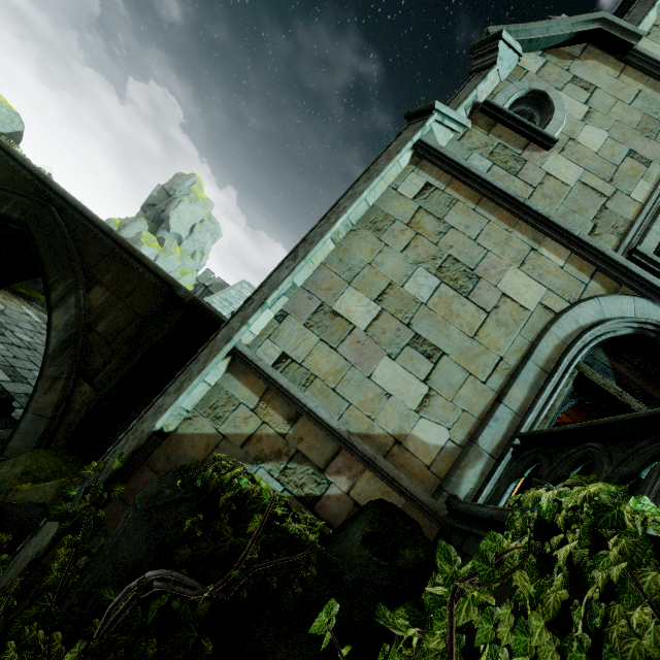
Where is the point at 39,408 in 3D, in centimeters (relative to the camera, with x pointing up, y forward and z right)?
(-160, 670, -589)

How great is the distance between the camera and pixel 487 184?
532 centimetres

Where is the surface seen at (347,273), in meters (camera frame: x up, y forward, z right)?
(0.85, 5.01, 0.26)

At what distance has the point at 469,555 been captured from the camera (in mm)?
3277

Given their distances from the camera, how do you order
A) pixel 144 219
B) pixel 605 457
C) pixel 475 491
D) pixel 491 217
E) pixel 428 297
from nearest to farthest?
pixel 605 457
pixel 475 491
pixel 428 297
pixel 491 217
pixel 144 219

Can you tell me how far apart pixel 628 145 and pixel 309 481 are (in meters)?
7.90

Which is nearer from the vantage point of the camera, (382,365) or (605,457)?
(605,457)

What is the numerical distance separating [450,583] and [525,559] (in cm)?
68

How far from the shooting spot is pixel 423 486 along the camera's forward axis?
425 centimetres

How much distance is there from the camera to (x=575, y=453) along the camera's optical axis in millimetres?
3234

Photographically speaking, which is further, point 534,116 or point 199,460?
point 534,116

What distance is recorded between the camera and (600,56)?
650 centimetres

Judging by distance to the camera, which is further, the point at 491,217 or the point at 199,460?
the point at 491,217

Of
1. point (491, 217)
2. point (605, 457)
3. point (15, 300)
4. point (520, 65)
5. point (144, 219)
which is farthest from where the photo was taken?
point (144, 219)

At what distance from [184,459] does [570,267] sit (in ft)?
20.5

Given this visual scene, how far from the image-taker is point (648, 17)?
6.53 m

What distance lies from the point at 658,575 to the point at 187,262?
163ft

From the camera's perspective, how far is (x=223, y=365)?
4570 millimetres

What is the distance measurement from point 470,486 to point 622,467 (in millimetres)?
1831

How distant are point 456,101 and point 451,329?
4.51 m

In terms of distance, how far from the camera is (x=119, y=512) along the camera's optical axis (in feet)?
13.6

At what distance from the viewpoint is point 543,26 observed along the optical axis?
20.5ft

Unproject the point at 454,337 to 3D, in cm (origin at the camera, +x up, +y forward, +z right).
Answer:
(-11, 476, 179)
